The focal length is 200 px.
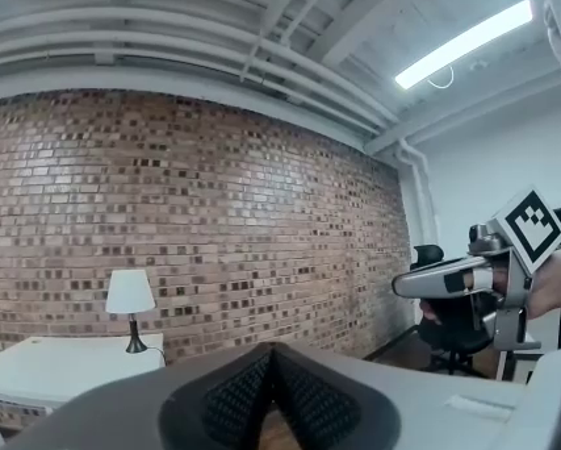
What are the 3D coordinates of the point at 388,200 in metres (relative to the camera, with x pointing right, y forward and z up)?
(1.425, 2.481, 0.340)

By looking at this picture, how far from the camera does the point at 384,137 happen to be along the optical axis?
2.190 m

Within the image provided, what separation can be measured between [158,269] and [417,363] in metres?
2.419

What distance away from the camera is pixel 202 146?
129.4cm

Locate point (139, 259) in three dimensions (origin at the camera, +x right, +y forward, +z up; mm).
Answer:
(-786, 949, -182)

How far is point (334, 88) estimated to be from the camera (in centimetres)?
175.8

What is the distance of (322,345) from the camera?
1462mm

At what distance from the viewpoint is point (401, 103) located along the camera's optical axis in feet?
7.451

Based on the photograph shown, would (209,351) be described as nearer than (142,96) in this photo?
Yes

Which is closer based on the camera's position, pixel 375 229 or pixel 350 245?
pixel 350 245

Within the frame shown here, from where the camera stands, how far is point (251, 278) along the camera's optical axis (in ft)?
4.198

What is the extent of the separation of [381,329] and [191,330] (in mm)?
1988

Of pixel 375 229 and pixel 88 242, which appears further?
pixel 375 229

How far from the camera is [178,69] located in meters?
1.299

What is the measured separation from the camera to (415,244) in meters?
2.597

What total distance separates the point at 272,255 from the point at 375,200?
157.4 cm

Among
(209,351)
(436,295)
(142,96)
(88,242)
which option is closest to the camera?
(436,295)

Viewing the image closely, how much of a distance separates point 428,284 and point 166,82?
73.65 inches

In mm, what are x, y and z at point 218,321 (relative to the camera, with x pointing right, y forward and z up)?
(-380, 1100, -594)

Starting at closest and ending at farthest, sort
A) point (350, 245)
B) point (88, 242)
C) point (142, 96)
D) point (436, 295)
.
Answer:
point (436, 295) → point (88, 242) → point (142, 96) → point (350, 245)

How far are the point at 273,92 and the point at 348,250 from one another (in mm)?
1714

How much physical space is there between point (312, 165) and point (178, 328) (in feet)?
5.494

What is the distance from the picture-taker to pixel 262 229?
4.588ft
